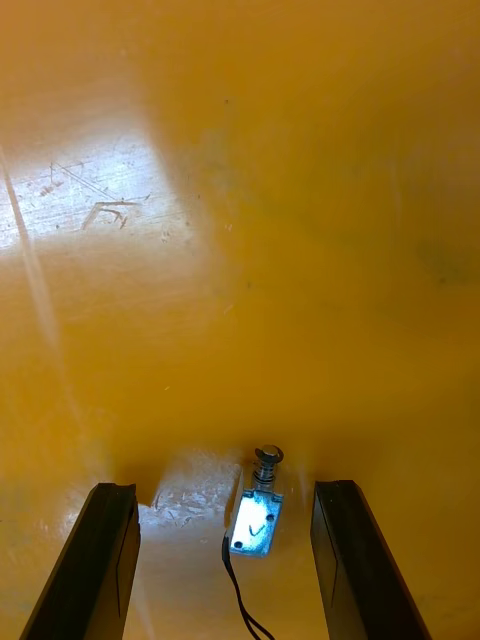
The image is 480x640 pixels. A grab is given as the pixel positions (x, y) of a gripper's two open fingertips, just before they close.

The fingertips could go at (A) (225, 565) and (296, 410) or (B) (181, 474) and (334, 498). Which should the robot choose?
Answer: B

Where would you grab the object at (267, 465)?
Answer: [[199, 475], [312, 516]]

